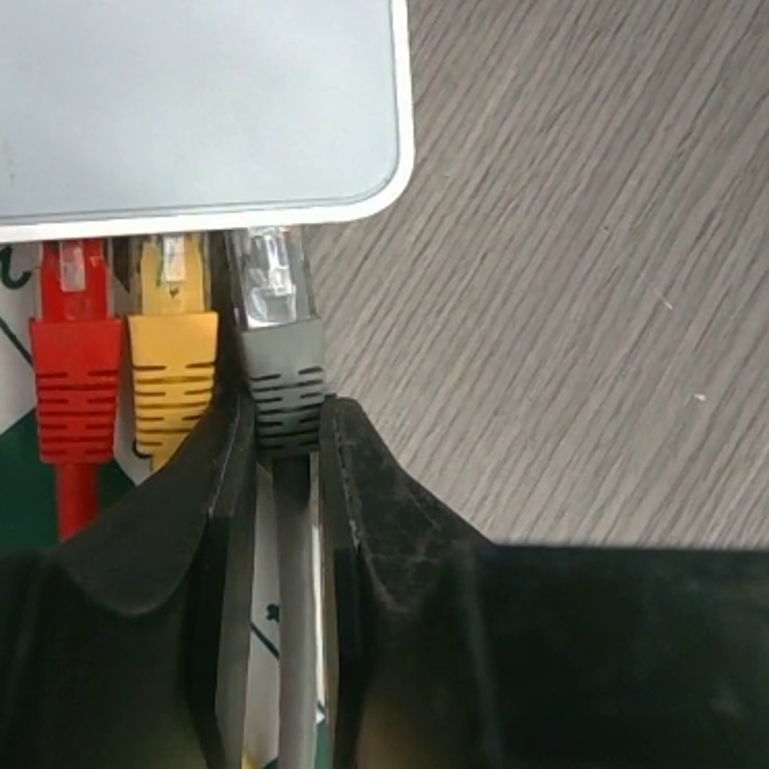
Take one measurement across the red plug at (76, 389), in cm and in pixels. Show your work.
True size ≈ 1.2 cm
Edge pixels: (36, 389), (116, 389)
Size in pixels = 116 - 36 = 80 px
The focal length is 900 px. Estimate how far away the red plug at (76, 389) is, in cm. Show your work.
Depth = focal length · true size / size in pixels = 900 · 1.2 / 80 = 13.5 cm
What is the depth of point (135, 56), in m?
0.12
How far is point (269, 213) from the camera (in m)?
0.13
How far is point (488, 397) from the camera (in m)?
0.16
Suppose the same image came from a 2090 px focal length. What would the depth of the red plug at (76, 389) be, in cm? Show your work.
Depth = focal length · true size / size in pixels = 2090 · 1.2 / 80 = 31.4 cm
